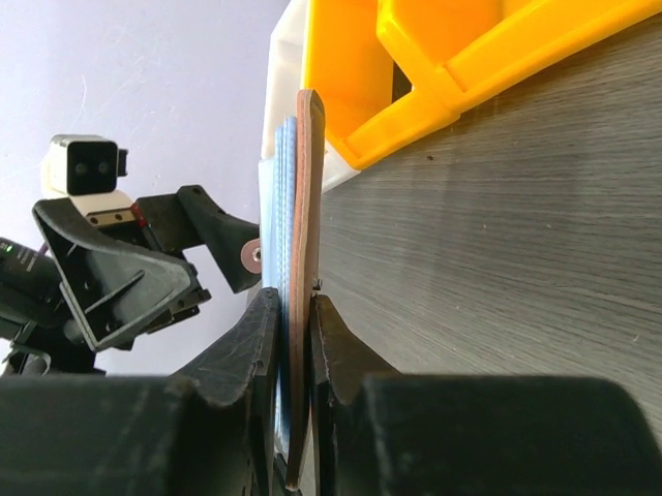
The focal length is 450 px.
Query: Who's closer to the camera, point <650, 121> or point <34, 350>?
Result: point <650, 121>
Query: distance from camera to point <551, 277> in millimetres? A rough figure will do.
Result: about 225 millimeters
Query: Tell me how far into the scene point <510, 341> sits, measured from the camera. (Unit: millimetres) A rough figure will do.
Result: about 242 millimeters
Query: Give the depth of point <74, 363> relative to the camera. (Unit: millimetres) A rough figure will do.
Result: about 358 millimeters
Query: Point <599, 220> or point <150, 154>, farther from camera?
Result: point <150, 154>
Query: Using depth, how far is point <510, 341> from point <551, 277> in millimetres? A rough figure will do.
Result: about 41 millimeters
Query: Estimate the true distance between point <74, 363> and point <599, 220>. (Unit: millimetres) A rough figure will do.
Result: about 383 millimeters
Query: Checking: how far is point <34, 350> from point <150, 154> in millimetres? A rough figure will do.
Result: about 456 millimeters
